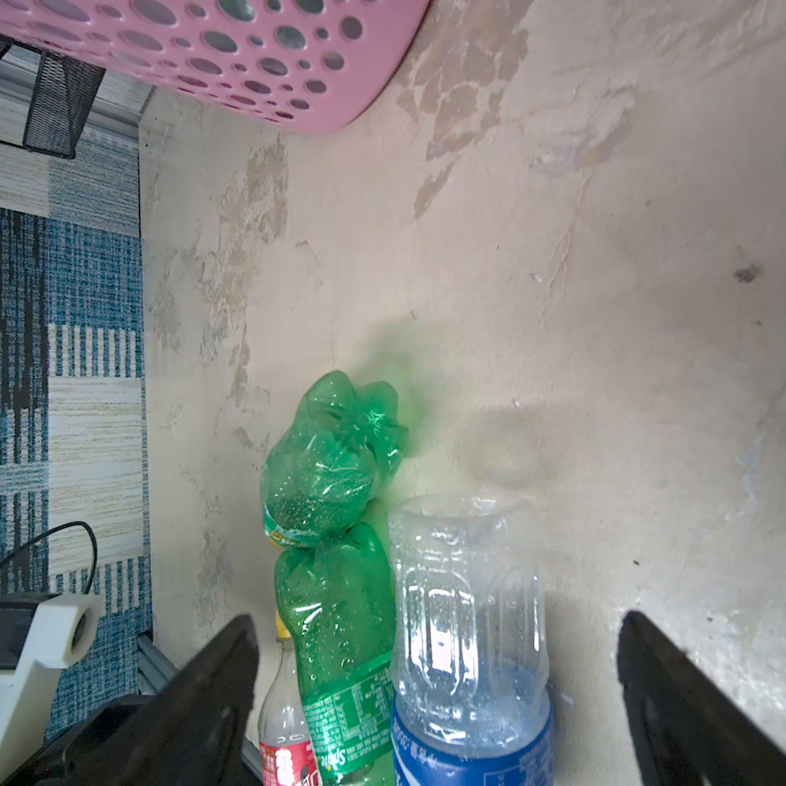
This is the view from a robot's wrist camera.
### Which side should the gripper move toward to decrease its distance from the pink bin @ (297, 61)?
Left.

### Say whether the green bottle @ (332, 582) appears up or down from the pink bin @ (297, 61) in the image.
Down.

### Which sideways direction, as seen in the image, moves the gripper toward the green bottle @ (332, 582)?
Left.

